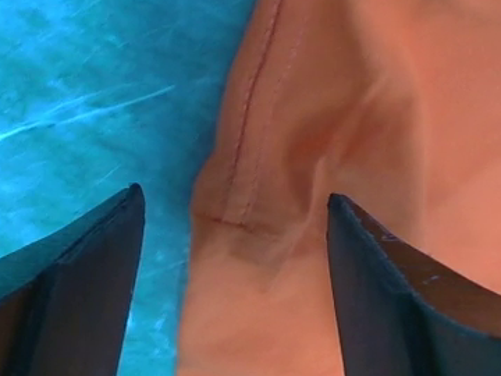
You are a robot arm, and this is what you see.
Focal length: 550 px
Given the gripper's current pointing direction, how far ahead of the fingertips is the orange cloth at (469, 59)?
(a) 0.041m
(b) 0.068m
(c) 0.113m
(d) 0.188m
a

Which way should I jog the tool to line it up with the orange cloth at (469, 59), left or right?
(a) left
(b) right
b

